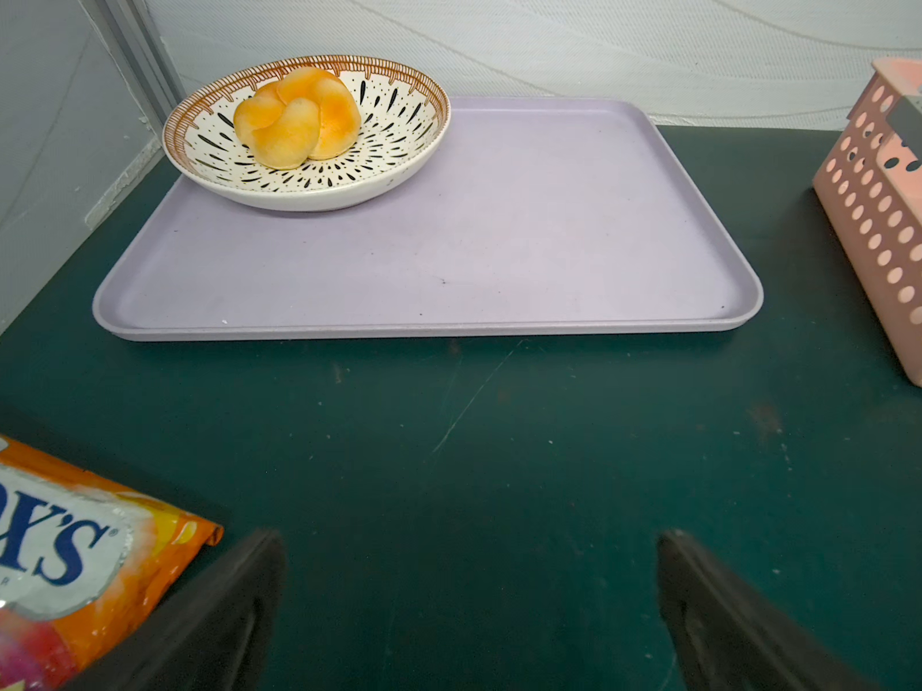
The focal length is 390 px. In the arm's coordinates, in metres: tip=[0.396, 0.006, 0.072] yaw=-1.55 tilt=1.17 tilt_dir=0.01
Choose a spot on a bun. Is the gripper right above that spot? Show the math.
Bun: at (299, 116)
Going straight down, the gripper lands at: (466, 597)
Gap right in the image: about -0.120 m
Gap up in the image: about 0.271 m
Image right, in the arm's axes = (cos(yaw), sin(yaw)) = (cos(-1.55), sin(-1.55)) = (0.021, -1.000)
Image up, in the arm's axes = (-sin(yaw), cos(yaw)) = (1.000, 0.021)
Move = gap right * image right + gap up * image up = -0.120 * (0.021, -1.000) + 0.271 * (1.000, 0.021) = (0.268, 0.126) m
Goal = tip + move = (0.396, 0.006) + (0.268, 0.126) = (0.664, 0.132) m
Distance to move = sqrt(0.268^2 + 0.126^2) = 0.296 m
Lined up (within 0.02 m)? 0.296 >= 0.02, so no
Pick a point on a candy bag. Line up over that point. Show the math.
Candy bag: at (28, 539)
Going straight down, the gripper lands at: (466, 597)
Gap right in the image: about -0.151 m
Gap up in the image: about 0.012 m
Image right, in the arm's axes = (cos(yaw), sin(yaw)) = (cos(-1.55), sin(-1.55)) = (0.021, -1.000)
Image up, in the arm's axes = (-sin(yaw), cos(yaw)) = (1.000, 0.021)
Move = gap right * image right + gap up * image up = -0.151 * (0.021, -1.000) + 0.012 * (1.000, 0.021) = (0.009, 0.151) m
Goal = tip + move = (0.396, 0.006) + (0.009, 0.151) = (0.405, 0.157) m
Distance to move = sqrt(0.009^2 + 0.151^2) = 0.151 m
Lined up before moving (within 0.02 m)? 0.151 >= 0.02, so no
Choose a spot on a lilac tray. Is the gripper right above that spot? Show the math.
Lilac tray: at (518, 240)
Going straight down, the gripper lands at: (466, 597)
Gap right in the image: about 0.035 m
Gap up in the image: about 0.190 m
Image right, in the arm's axes = (cos(yaw), sin(yaw)) = (cos(-1.55), sin(-1.55)) = (0.021, -1.000)
Image up, in the arm's axes = (-sin(yaw), cos(yaw)) = (1.000, 0.021)
Move = gap right * image right + gap up * image up = 0.035 * (0.021, -1.000) + 0.190 * (1.000, 0.021) = (0.191, -0.031) m
Goal = tip + move = (0.396, 0.006) + (0.191, -0.031) = (0.587, -0.025) m
Distance to move = sqrt(0.191^2 + (-0.031)^2) = 0.193 m
Lined up (within 0.02 m)? 0.193 >= 0.02, so no
